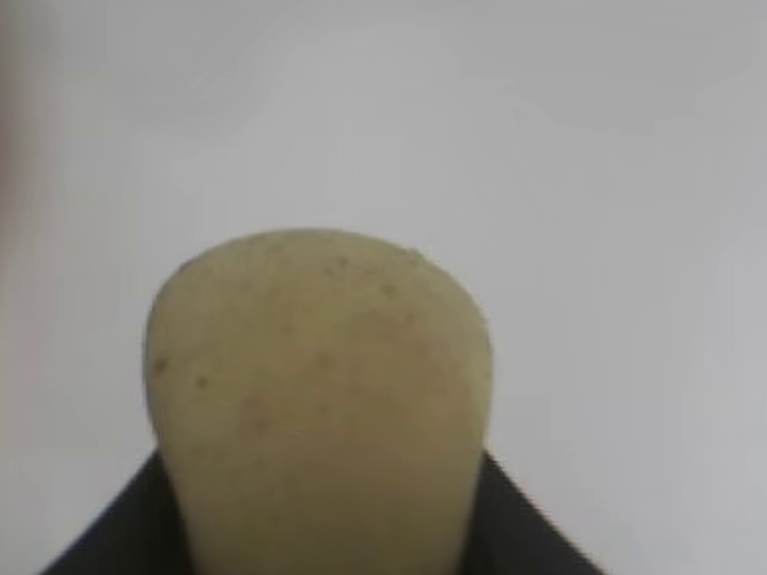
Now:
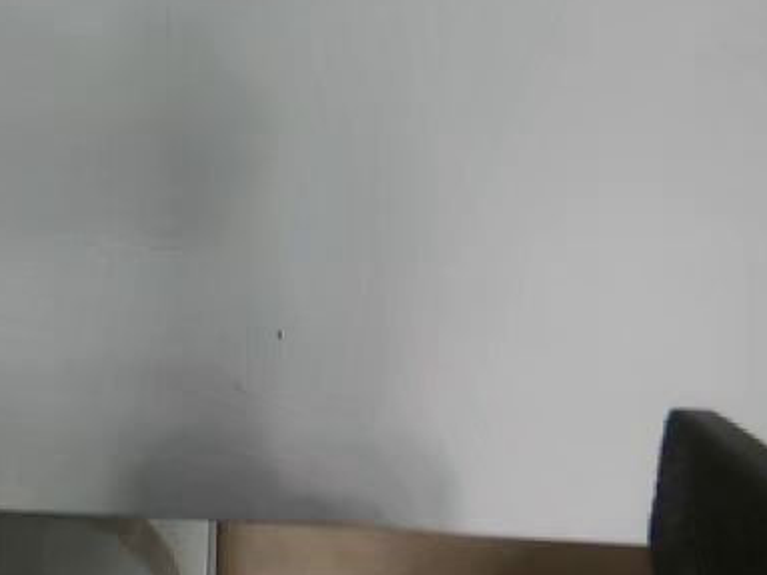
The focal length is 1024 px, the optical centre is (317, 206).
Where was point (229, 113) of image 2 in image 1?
out of view
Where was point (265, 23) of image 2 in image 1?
out of view
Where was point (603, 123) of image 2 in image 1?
out of view
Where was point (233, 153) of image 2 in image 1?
out of view
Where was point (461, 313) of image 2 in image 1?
out of view
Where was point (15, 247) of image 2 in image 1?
out of view
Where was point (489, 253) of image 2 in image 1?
out of view
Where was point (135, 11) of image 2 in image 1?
out of view
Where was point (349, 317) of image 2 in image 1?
out of view
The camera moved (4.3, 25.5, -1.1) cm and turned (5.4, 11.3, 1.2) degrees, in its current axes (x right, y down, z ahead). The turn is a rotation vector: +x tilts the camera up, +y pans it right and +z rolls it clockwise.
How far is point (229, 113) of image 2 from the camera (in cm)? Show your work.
In image 1: out of view, so can't triangulate
Depth ≈ 26.6 cm
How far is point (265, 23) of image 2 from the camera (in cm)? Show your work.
In image 1: out of view, so can't triangulate
Depth ≈ 26.5 cm
